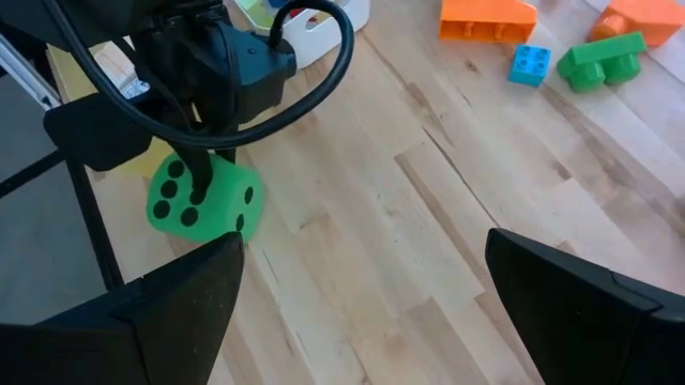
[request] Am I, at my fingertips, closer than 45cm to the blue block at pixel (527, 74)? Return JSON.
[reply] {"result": true}
